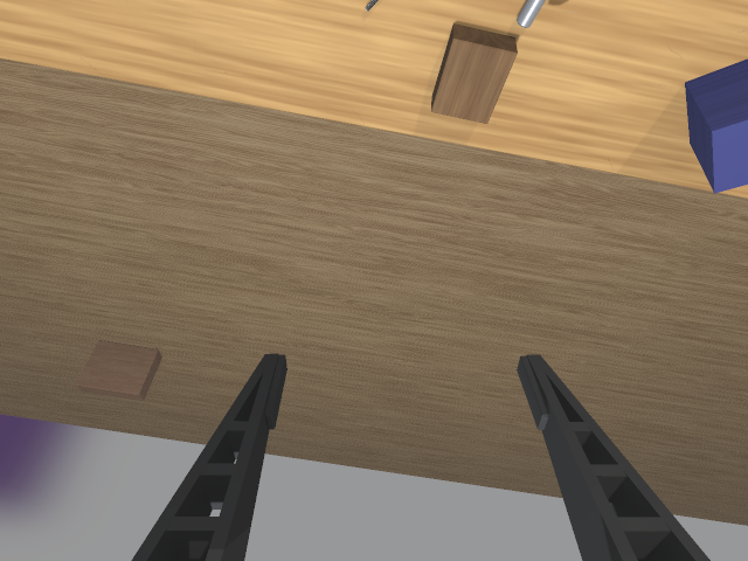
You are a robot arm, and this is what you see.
**Question:** Tell me whether the block at column 472, row 73 is left or right of the end effector.
A. right
B. left
**Answer:** A.

**Question:** How far must you still advance to be level with the block at column 472, row 73?
A. 0.197 metres
B. 0.134 metres
**Answer:** A.

**Question:** how far is the hand from point column 300, row 44 at the finger tips
A. 0.240 metres
B. 0.464 metres
**Answer:** A.

**Question:** Is point column 16, row 7 rightward of where the gripper currently is?
A. Yes
B. No
**Answer:** B.

**Question:** Which direction, left or right, aligns the end effector with point column 310, row 63?
A. right
B. left
**Answer:** B.

